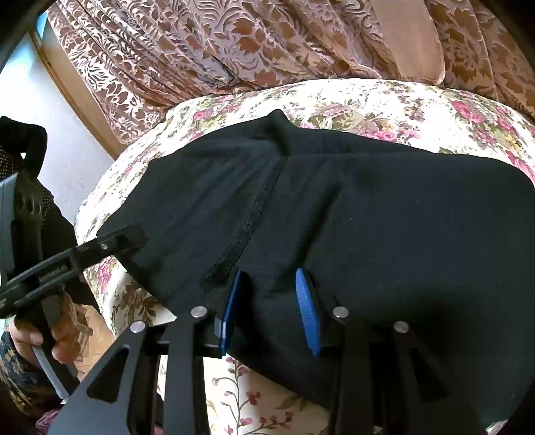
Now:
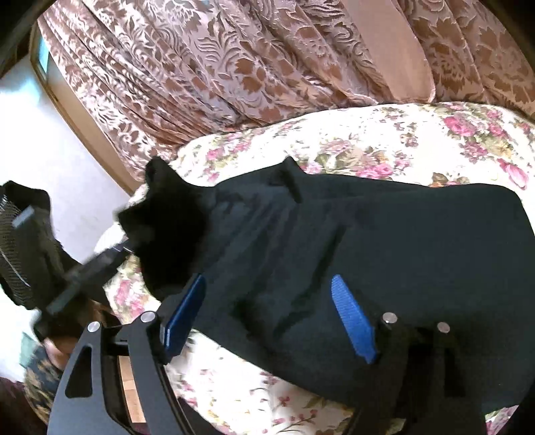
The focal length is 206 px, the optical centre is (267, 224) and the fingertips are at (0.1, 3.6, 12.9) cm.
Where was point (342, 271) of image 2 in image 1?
[333, 242]
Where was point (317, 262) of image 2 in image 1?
[304, 229]
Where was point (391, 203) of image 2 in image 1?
[398, 163]
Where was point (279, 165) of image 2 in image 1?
[267, 117]
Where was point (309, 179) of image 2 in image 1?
[300, 133]
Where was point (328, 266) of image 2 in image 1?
[317, 236]
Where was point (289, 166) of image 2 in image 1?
[278, 119]
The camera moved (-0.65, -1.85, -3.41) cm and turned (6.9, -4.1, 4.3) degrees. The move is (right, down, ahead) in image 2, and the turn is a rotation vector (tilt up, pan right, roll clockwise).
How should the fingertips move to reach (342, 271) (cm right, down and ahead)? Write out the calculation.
Match in image 1: (333, 242)
Lens distortion: too large to triangulate
Estimated depth: about 15.6 cm
Right of the camera: about 6.2 cm
Down from the camera: about 3.8 cm
Offset = (right, down, depth) - fingertips = (6.2, 3.8, 15.6) - (0.1, 3.6, 12.9) = (6.1, 0.2, 2.7) cm
Between the fingers? no
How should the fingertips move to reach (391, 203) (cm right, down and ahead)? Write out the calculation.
Match in image 1: (398, 163)
Lens distortion: too large to triangulate
Estimated depth: about 16.1 cm
Right of the camera: about 11.2 cm
Down from the camera: about -1.9 cm
Offset = (right, down, depth) - fingertips = (11.2, -1.9, 16.1) - (0.1, 3.6, 12.9) = (11.1, -5.5, 3.2) cm
Between the fingers? no
